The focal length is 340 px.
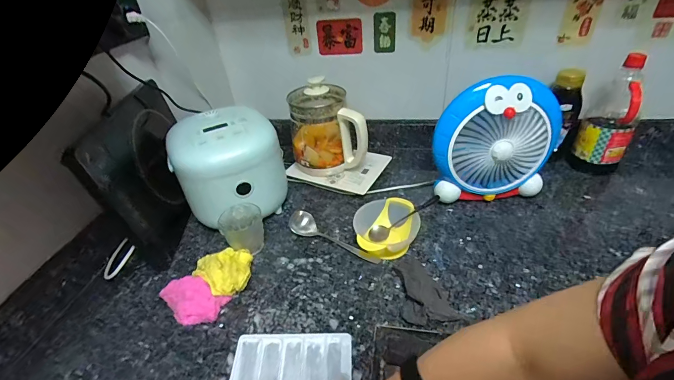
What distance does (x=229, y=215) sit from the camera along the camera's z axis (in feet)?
2.219

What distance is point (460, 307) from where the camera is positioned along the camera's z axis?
0.540 metres

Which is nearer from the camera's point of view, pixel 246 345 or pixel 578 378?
pixel 578 378

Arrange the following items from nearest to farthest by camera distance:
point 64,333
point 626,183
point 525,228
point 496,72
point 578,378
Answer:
point 578,378 → point 64,333 → point 525,228 → point 626,183 → point 496,72

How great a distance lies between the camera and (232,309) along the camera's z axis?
0.575 m

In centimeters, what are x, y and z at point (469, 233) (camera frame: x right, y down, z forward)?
(26.6, 8.7, 67.0)

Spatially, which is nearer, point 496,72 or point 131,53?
point 131,53

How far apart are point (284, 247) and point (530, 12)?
2.265 feet

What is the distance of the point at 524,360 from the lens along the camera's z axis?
0.295 metres

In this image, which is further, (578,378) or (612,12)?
(612,12)

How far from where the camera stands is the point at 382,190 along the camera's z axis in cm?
79.0

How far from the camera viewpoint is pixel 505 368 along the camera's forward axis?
301 millimetres

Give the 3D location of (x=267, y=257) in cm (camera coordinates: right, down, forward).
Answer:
(-13.8, 13.4, 66.4)

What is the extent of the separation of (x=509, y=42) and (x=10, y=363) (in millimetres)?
1077

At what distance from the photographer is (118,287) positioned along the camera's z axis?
627 millimetres

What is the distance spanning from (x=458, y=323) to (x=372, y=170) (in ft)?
1.381

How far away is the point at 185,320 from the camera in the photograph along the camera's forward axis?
549mm

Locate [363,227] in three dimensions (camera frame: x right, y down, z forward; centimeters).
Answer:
(5.3, 7.4, 67.0)

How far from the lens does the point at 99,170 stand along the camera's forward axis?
1.755 ft

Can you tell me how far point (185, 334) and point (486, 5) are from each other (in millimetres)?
845

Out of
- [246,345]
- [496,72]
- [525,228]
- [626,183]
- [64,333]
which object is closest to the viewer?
[246,345]

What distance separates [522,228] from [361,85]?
55.1 cm

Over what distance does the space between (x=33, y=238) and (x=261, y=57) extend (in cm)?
67.1
